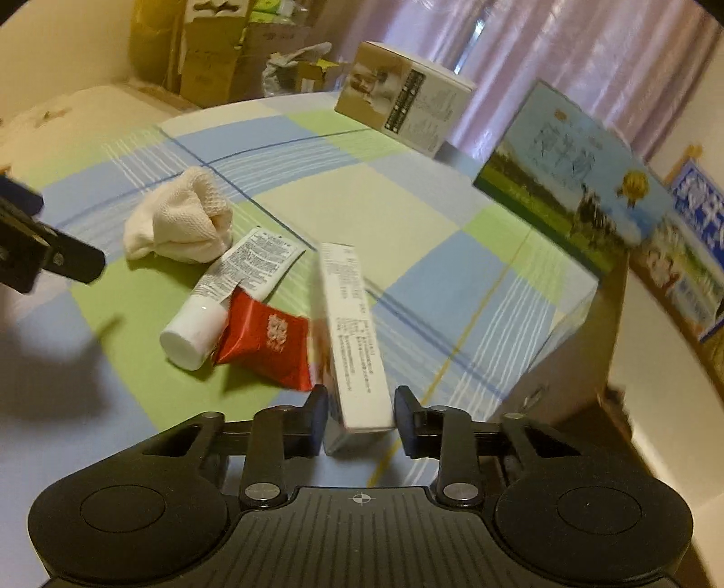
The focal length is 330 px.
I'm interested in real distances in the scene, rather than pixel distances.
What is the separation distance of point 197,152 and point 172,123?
0.085 meters

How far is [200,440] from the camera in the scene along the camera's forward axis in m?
0.071

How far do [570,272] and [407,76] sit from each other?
362 mm

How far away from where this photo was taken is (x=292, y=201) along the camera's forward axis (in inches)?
10.87

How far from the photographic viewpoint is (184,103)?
891 millimetres

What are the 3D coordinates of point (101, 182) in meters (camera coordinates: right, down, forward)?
(-0.220, -0.111, 0.209)

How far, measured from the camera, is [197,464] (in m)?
0.061

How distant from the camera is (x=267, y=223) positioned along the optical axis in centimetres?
24.8

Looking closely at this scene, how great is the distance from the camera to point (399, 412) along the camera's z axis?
0.378 ft

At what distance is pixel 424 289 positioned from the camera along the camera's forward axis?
26.4 cm

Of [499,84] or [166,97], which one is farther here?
[499,84]

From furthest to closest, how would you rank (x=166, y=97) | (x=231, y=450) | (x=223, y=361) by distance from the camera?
(x=166, y=97), (x=223, y=361), (x=231, y=450)

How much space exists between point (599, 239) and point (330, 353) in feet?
1.549

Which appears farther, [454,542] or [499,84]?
[499,84]

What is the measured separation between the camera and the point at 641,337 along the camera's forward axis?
239mm

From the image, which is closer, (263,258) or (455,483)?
(455,483)

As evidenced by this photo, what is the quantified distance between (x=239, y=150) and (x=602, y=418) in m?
0.357

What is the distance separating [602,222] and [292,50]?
1147 mm

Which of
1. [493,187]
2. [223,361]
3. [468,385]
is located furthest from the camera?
[493,187]

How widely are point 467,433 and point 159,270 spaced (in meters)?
0.193

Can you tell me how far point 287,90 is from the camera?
900mm

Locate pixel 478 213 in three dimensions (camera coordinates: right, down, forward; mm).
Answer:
(148, -126, 399)

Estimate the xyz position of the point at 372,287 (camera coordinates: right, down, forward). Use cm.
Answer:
(0.8, -1.8, 24.3)
